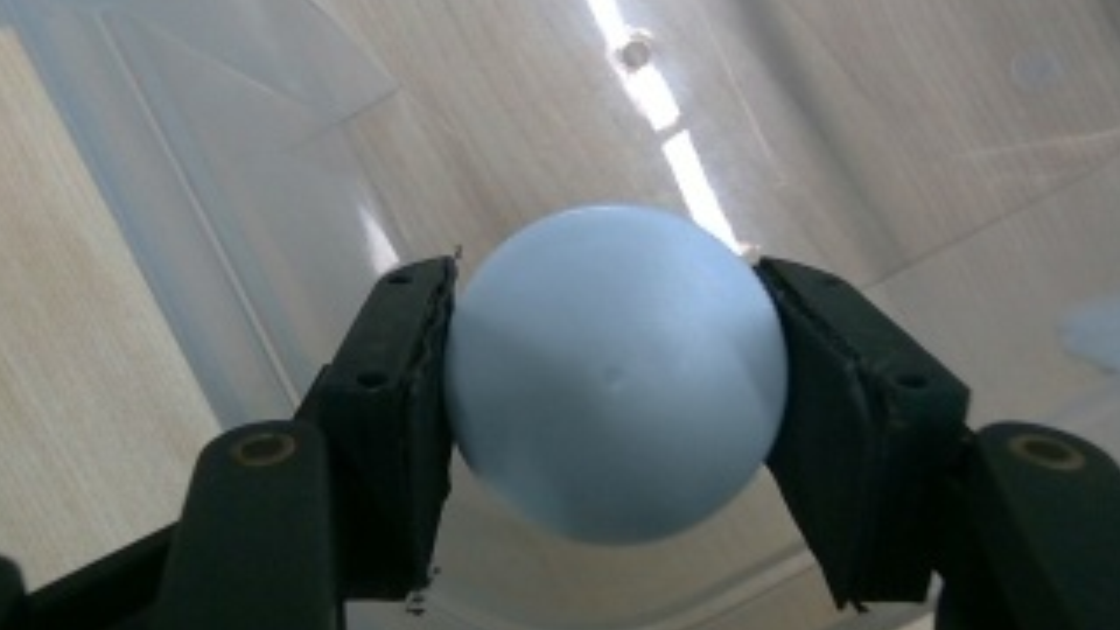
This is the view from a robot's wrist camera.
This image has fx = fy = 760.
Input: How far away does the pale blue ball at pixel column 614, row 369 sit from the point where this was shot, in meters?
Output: 0.08
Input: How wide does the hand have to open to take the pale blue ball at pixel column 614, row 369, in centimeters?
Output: 4
